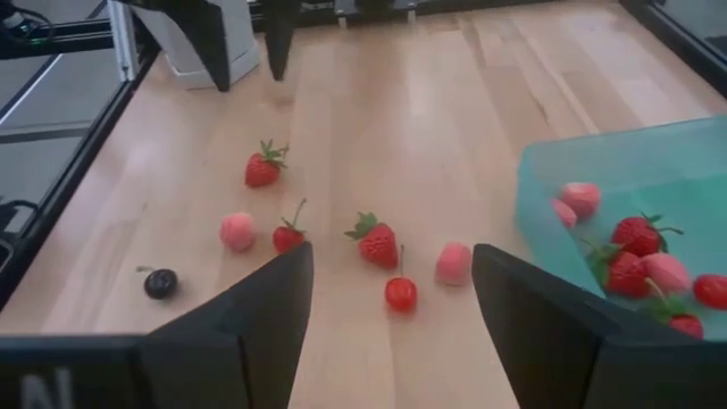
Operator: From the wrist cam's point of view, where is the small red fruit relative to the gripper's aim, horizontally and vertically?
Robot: Right 0.6 inches, down 4.0 inches
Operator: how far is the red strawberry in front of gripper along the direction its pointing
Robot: 6.6 inches
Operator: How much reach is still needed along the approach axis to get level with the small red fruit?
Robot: 5.4 inches
